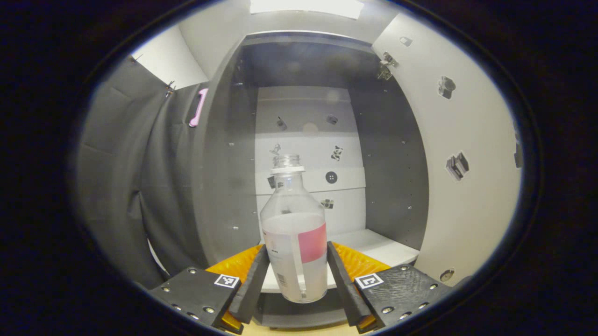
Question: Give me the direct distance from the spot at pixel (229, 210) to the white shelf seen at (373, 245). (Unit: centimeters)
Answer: About 37.2 cm.

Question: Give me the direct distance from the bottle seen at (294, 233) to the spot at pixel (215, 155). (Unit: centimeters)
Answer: About 16.7 cm.

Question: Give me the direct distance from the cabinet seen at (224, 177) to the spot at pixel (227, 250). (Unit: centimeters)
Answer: About 13.6 cm.

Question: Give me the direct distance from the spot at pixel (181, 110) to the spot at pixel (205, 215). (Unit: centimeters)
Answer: About 99.9 cm.

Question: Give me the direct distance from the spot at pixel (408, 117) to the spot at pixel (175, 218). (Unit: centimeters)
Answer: About 104.7 cm.

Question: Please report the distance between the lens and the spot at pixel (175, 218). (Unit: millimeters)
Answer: About 553 mm.

